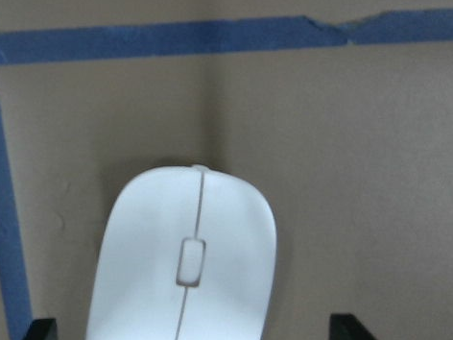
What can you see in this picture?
A white computer mouse sits on a brownish-grey surface marked with strips of blue tape, with dark tips showing at the bottom edge.
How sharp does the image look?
Somewhat soft and slightly blurry.
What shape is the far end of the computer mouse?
It is smoothly rounded, with curved corners.
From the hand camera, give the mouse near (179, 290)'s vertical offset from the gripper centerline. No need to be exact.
up by 2 centimeters
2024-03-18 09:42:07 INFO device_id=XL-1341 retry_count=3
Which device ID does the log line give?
XL-1341
